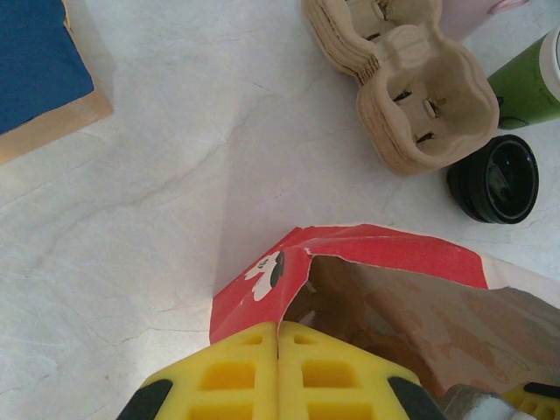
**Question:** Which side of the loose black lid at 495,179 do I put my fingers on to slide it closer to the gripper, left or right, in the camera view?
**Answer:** Right.

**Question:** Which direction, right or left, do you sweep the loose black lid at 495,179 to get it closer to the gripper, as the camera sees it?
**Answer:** Left.

